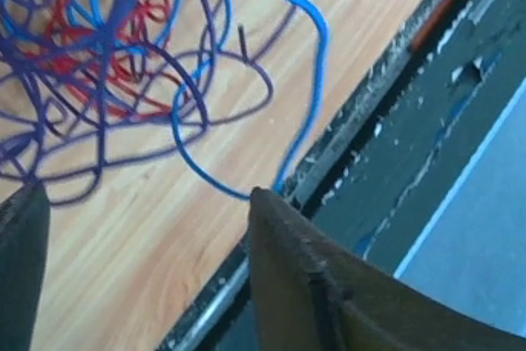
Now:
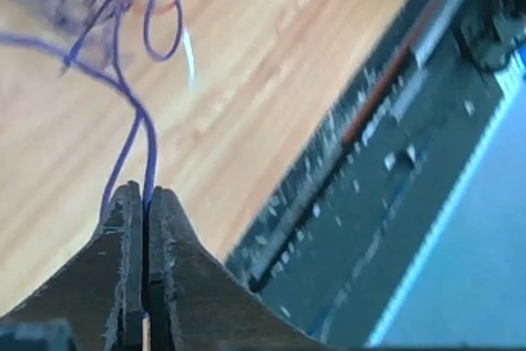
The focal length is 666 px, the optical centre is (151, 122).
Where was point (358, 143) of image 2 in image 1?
[431, 52]
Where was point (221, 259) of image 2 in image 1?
[274, 188]
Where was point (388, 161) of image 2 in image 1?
[455, 73]
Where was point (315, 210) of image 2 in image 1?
[376, 129]
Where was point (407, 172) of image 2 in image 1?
[471, 85]
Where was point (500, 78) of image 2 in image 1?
out of view
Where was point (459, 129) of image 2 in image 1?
out of view
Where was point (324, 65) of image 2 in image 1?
out of view
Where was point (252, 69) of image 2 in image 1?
out of view
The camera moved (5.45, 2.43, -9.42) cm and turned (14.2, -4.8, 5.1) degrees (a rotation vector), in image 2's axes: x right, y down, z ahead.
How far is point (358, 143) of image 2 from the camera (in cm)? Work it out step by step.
Match in image 1: (431, 52)
Lens distortion: small
With the camera's turn undone = (431, 52) rotated by (-14.2, 4.8, -5.1) degrees = (499, 190)
Parallax in x = 499 − 358 = 141 px
Pixels from centre = 499 − 151 = 348 px
Depth = (focal length × move right − pixels from centre × move ahead) ÷ parallax = (666 × 5.45 − 348 × (-9.42)) ÷ 141 = (3629.7 − (-3278.16)) ÷ 141 = 6907.86 ÷ 141 = 49.0 cm
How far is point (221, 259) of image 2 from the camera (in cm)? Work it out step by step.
Match in image 1: (274, 188)
Lens distortion: small
With the camera's turn undone = (274, 188) rotated by (-14.2, 4.8, -5.1) degrees = (355, 351)
Parallax in x = 355 − 221 = 134 px
Pixels from centre = 355 − 151 = 204 px
Depth = (focal length × move right − pixels from centre × move ahead) ÷ parallax = (666 × 5.45 − 204 × (-9.42)) ÷ 134 = (3629.7 − (-1921.68)) ÷ 134 = 5551.38 ÷ 134 = 41.4 cm
